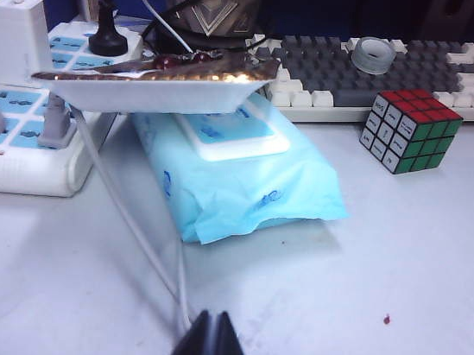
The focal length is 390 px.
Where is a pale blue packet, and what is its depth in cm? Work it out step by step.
Position in the image: (237, 167)
Edges: (158, 181), (319, 151)
Apparent size = √((319 - 158)² + (181 - 151)²) = 164 px
Real size ≈ 11.7 cm
Depth = focal length · real size / apparent size = 390 · 11.7 / 164 = 27.8 cm
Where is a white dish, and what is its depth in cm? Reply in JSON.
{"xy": [154, 83], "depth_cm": 20.5}
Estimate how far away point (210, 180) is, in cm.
24.7
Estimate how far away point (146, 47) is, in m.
0.50
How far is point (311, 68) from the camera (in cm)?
42.7
